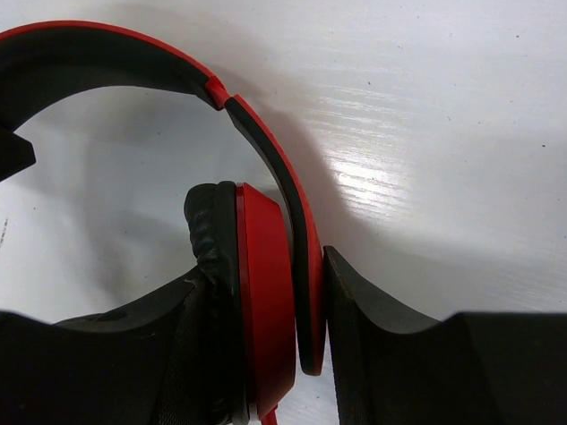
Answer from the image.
Query: What's the camera's distance to pixel (36,258) in centimetres?
Result: Looks like 24.1 cm.
Query: what's the real distance pixel (371,346) to pixel (406,168)
Report lengths in centimetres.
Result: About 10.3 cm, straight-line.
Query: pixel (371,346) further from lens than pixel (520,87)
Write 1 for yes and 0 for no.
Result: 0
Query: Guess how far pixel (17,266) is from the lens. Report lengths in centimetres.
Result: Close to 24.9 cm.
Query: Estimate the distance from the camera to pixel (339,135). Report lengths in centimetres.
Result: That's 16.0 cm.
